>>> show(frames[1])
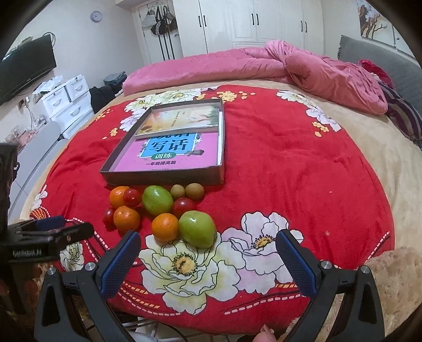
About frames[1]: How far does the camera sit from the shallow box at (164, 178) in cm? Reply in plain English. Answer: The distance from the camera to the shallow box at (164, 178) comes out to 24.1 centimetres.
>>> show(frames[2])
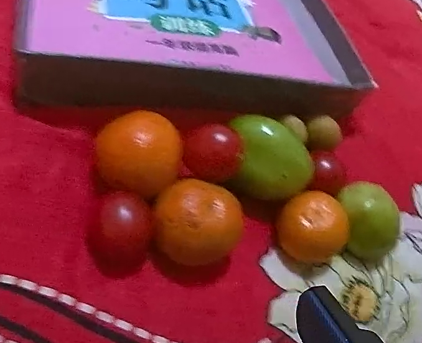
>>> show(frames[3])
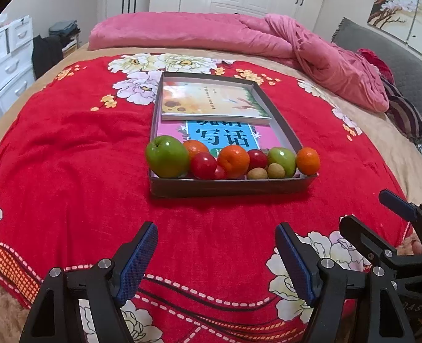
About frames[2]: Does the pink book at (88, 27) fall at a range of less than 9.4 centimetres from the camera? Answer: no
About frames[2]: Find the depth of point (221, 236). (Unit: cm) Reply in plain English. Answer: Point (221, 236) sits 16.5 centimetres from the camera.
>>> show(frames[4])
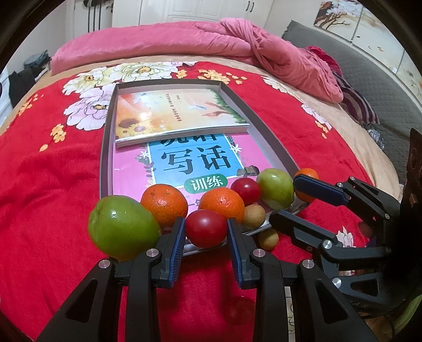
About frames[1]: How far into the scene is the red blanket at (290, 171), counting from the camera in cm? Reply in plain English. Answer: Seen from the camera, the red blanket at (290, 171) lies at a depth of 23.9 centimetres.
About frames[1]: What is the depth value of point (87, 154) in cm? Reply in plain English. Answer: The camera sees point (87, 154) at a depth of 36.0 centimetres.
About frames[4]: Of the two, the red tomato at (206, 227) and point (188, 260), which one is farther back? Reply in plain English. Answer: Checking the red tomato at (206, 227) against point (188, 260), the farther from the camera turns out to be point (188, 260).
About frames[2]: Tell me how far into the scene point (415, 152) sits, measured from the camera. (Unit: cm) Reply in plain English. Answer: Looking through the camera, point (415, 152) is about 27.6 centimetres away.
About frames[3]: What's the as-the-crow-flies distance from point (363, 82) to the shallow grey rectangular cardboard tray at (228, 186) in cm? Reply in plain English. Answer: As the crow flies, point (363, 82) to the shallow grey rectangular cardboard tray at (228, 186) is 83.5 centimetres.
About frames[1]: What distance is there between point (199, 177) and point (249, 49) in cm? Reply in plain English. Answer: The Euclidean distance from point (199, 177) to point (249, 49) measures 124.1 centimetres.
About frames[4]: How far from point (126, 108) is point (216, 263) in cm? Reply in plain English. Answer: Point (216, 263) and point (126, 108) sit about 25.3 centimetres from each other.
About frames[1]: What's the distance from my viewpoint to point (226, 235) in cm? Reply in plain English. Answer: Relative to the camera, point (226, 235) sits at a depth of 18.7 centimetres.
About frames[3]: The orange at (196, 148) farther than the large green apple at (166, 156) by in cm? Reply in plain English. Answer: The difference in camera distance, the orange at (196, 148) minus the large green apple at (166, 156), is 4.2 centimetres.
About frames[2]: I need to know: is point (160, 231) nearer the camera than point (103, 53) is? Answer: yes
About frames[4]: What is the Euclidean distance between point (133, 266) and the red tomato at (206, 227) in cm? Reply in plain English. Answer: Taking depth into account, point (133, 266) and the red tomato at (206, 227) are 5.5 centimetres apart.
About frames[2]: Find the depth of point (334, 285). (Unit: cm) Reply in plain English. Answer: In camera coordinates, point (334, 285) has a depth of 19.8 centimetres.
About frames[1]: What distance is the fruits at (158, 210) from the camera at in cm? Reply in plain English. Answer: The distance from the camera to the fruits at (158, 210) comes out to 20.8 centimetres.
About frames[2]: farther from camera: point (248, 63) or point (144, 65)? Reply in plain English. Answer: As for point (248, 63) and point (144, 65), the farther away is point (248, 63).
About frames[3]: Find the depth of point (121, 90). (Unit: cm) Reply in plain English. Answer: Point (121, 90) lies at roughly 33.3 centimetres from the camera.
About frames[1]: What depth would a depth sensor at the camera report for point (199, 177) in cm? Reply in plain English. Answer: The distance from the camera to point (199, 177) is 23.6 centimetres.
